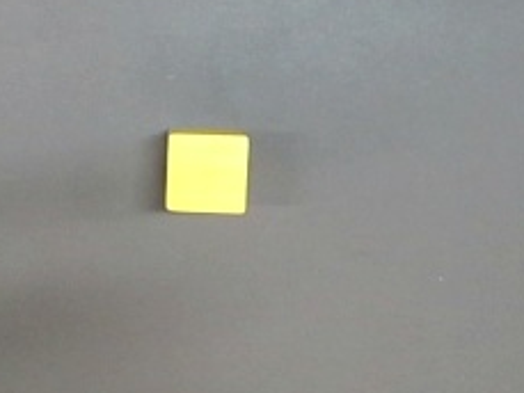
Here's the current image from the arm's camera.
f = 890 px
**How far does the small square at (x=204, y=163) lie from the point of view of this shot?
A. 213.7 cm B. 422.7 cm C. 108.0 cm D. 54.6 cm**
D. 54.6 cm

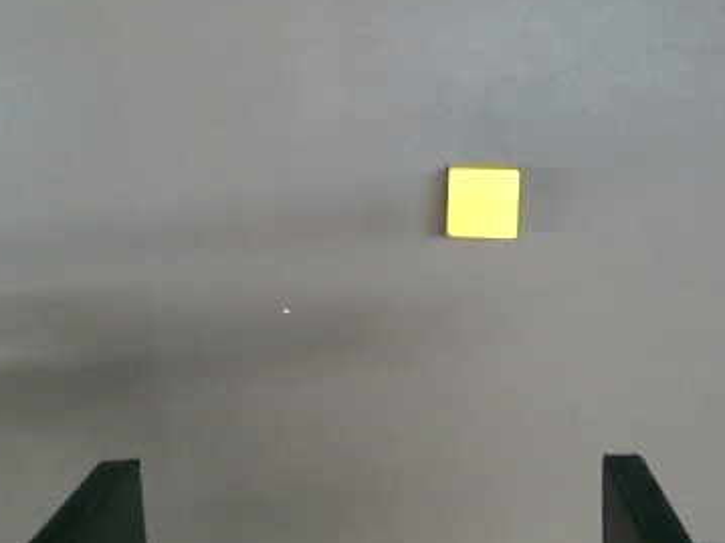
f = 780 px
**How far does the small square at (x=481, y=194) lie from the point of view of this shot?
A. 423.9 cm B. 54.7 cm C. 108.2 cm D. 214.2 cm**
B. 54.7 cm

